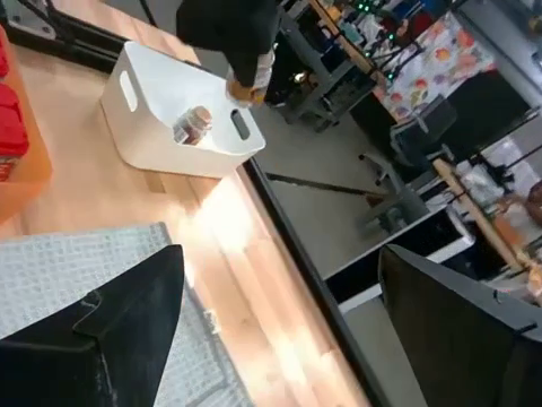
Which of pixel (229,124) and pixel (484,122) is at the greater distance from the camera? pixel (484,122)
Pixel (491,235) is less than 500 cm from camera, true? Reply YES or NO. YES
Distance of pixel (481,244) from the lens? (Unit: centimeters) 258 cm
